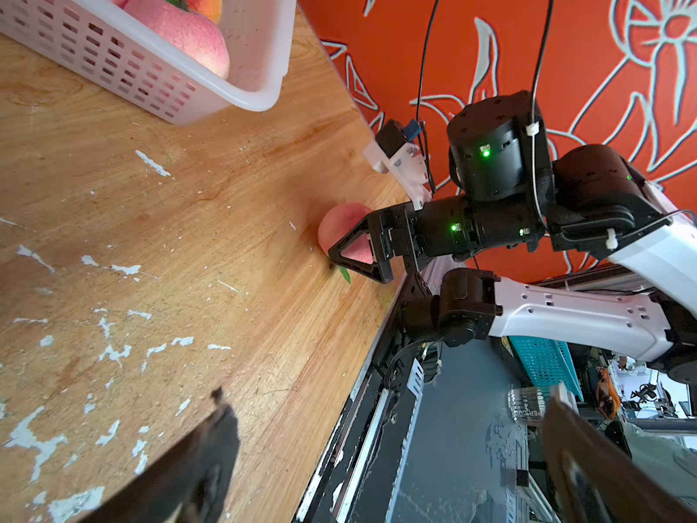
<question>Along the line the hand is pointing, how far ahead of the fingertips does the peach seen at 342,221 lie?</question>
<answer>About 25.9cm.</answer>
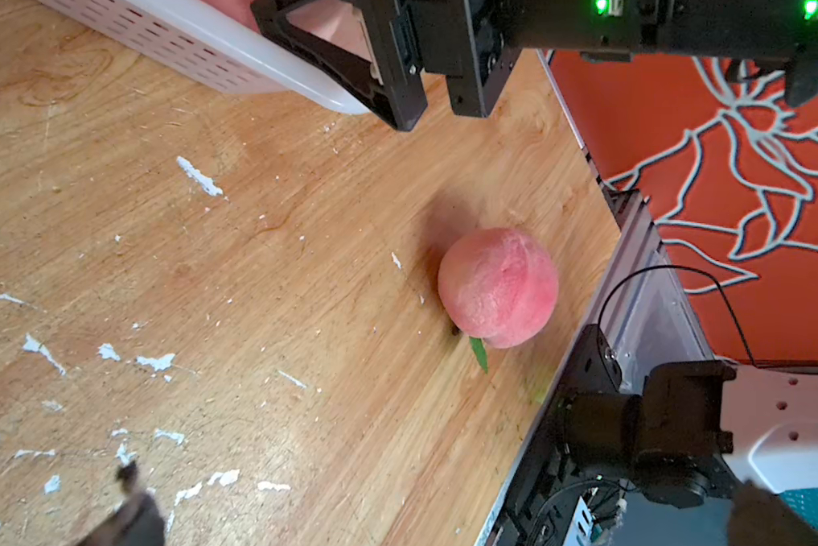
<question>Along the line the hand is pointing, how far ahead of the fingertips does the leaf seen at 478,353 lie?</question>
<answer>About 24.0cm.</answer>
